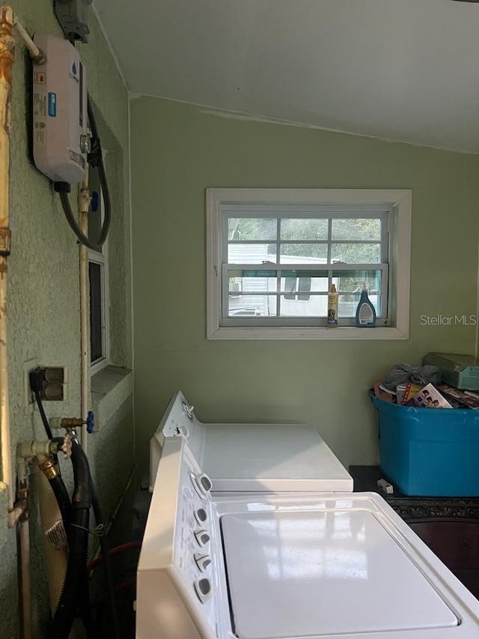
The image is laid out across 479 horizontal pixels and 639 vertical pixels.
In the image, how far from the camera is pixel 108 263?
2.05 meters

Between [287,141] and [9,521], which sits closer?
[9,521]

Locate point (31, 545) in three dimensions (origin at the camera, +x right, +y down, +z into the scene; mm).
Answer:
(-475, 517, 1031)

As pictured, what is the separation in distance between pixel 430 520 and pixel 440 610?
1.03 meters

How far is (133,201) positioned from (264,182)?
0.64 m

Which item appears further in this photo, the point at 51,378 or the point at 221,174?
the point at 221,174

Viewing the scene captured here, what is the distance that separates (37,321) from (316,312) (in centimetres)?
157

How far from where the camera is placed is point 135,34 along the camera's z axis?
1623 millimetres

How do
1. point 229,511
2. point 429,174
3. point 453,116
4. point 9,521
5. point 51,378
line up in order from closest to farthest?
point 9,521 → point 51,378 → point 229,511 → point 453,116 → point 429,174

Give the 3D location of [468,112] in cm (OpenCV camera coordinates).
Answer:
(93, -84, 182)

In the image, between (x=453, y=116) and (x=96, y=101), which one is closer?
(x=96, y=101)

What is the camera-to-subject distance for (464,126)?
1937 millimetres

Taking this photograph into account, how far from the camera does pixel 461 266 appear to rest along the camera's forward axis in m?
2.22

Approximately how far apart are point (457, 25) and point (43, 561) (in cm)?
184

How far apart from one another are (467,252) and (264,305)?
1032mm

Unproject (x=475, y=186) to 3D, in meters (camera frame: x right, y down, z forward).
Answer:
(1.16, -0.65, 2.21)

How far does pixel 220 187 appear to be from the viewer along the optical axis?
2.16 metres

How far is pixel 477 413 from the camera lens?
1.84 meters

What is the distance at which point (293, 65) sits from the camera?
166cm

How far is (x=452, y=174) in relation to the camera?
220cm

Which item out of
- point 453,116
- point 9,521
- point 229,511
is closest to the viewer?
point 9,521

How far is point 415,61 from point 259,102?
0.70 m

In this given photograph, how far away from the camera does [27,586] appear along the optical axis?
0.96 m
